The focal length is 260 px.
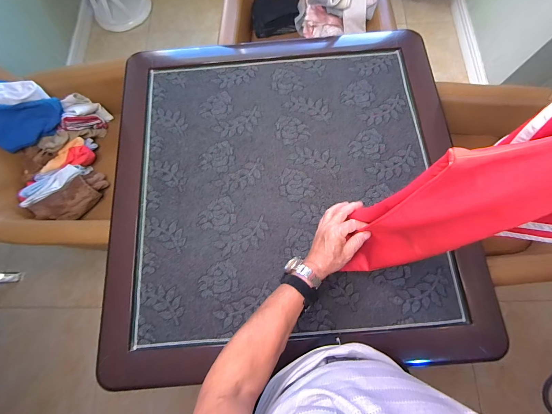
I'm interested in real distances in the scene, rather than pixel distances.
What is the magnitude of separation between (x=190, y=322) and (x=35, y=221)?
1.984ft

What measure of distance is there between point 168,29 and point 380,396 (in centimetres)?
242.6

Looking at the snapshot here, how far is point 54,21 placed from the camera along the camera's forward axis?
5.133ft

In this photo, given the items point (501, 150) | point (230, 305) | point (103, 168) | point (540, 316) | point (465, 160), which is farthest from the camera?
point (540, 316)

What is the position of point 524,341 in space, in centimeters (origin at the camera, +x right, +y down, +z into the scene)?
(117.9, 63.7, 125.1)

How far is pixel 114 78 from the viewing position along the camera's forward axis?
131.8 cm

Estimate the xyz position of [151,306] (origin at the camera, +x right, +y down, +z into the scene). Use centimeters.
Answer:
(-30.2, 24.2, 65.3)

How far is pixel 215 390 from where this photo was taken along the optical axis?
359 millimetres

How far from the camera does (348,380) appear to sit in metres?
0.354

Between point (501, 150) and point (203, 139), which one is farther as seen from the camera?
point (203, 139)

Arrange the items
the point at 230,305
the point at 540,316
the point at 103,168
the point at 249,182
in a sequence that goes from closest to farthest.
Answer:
the point at 230,305 < the point at 249,182 < the point at 103,168 < the point at 540,316

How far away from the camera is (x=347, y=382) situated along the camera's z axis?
0.349m

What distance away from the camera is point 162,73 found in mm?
831

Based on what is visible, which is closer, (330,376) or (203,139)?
(330,376)

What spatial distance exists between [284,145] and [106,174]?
2.655 ft

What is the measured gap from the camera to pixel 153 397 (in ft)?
4.276

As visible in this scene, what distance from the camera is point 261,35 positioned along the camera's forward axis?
3.913 ft

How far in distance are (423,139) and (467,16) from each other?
1.579 m

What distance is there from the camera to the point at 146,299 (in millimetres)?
660

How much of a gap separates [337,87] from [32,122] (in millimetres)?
1086

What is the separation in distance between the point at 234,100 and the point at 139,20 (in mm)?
1743

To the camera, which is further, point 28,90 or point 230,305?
point 28,90

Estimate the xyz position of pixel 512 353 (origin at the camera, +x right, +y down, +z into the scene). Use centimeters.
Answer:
(111.5, 68.7, 124.5)
